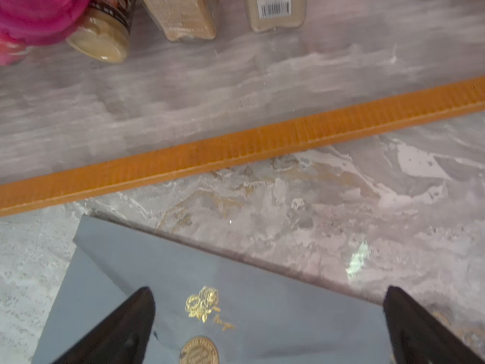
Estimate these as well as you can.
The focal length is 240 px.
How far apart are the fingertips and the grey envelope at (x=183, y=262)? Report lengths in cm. approximately 9.0 cm
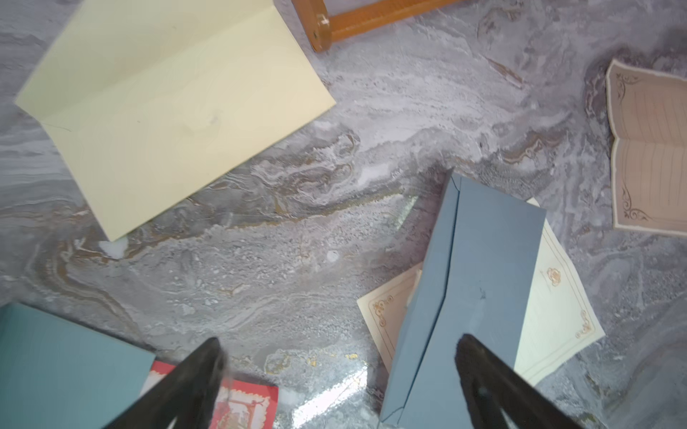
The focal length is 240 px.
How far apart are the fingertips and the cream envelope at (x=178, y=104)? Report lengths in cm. approximately 23.2 cm
